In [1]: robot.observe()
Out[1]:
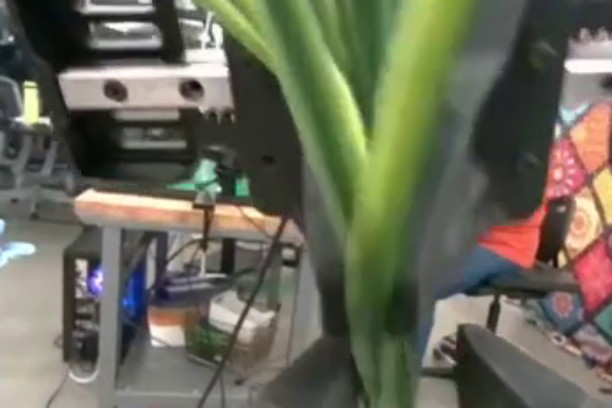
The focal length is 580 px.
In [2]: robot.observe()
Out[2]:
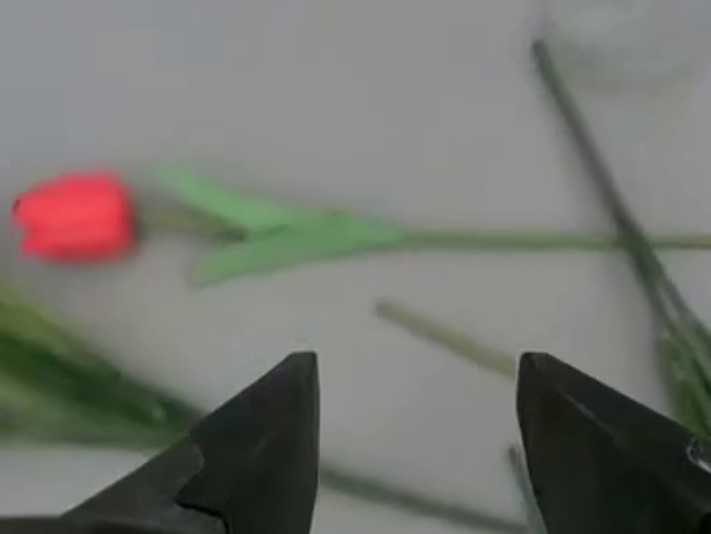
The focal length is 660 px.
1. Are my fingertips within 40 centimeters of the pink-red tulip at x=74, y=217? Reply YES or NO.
YES
